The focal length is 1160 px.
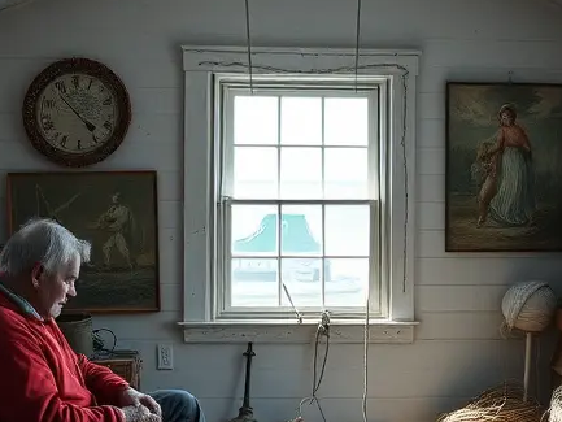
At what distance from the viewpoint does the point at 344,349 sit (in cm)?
544

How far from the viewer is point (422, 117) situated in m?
5.41

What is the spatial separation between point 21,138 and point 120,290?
81cm

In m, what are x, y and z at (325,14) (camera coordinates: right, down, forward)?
(0.21, -0.91, 5.39)

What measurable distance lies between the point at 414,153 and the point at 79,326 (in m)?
1.73

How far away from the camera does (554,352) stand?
17.7ft

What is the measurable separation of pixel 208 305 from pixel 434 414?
3.87 ft

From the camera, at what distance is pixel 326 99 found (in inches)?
217

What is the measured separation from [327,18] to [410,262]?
1202 millimetres

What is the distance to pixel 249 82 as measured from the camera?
213 inches

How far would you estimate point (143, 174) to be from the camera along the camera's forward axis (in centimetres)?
532

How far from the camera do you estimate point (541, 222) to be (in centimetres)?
543

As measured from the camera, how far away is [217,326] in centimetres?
536

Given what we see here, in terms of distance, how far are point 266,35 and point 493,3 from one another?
1.08 m

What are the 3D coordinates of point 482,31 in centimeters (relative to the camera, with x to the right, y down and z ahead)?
(95, -84, 542)

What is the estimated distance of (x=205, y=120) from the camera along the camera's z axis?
210 inches

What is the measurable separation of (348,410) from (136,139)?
62.7 inches

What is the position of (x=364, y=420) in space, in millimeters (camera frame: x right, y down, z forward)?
(393, 979, 5450)
